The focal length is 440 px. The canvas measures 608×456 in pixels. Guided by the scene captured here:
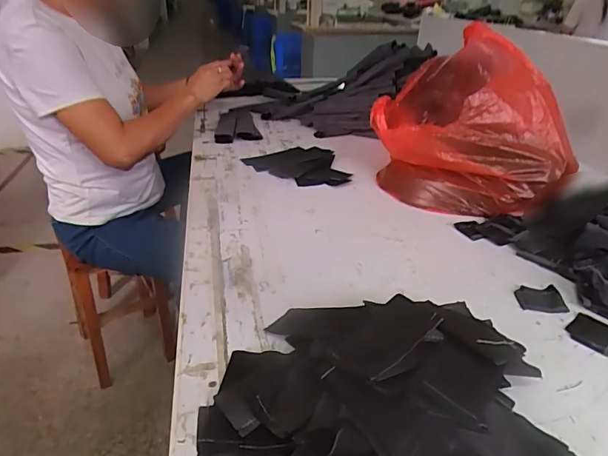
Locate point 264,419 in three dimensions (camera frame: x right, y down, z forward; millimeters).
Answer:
(-33, 158, 359)

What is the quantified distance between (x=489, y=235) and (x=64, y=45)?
864 mm

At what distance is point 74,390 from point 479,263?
1274 millimetres

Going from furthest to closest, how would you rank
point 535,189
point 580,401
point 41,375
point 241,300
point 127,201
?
point 41,375 > point 127,201 > point 535,189 > point 241,300 > point 580,401

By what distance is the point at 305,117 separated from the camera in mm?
1189

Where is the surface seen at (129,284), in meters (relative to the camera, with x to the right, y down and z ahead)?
(-0.724, 0.235, 1.789)

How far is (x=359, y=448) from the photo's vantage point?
311 mm

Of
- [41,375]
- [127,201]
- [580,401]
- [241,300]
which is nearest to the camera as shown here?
[580,401]

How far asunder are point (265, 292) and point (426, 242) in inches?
10.84

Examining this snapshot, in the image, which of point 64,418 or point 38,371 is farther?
point 38,371

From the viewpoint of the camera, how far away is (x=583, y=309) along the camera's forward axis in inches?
21.18

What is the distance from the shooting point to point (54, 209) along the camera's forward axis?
1079 millimetres

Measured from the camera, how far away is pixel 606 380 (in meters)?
0.446

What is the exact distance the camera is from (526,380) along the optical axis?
1.438 feet

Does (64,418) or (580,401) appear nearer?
(580,401)

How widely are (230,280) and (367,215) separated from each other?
0.941 ft

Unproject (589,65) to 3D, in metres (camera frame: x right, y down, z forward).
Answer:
(0.727, -0.415, 1.122)

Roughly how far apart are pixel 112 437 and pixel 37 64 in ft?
3.182

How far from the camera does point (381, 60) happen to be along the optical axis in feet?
3.511

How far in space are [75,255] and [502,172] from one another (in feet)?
3.268

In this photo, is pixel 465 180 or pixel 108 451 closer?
pixel 465 180

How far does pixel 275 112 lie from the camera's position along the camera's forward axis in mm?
1254

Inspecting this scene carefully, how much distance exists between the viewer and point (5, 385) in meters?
1.369
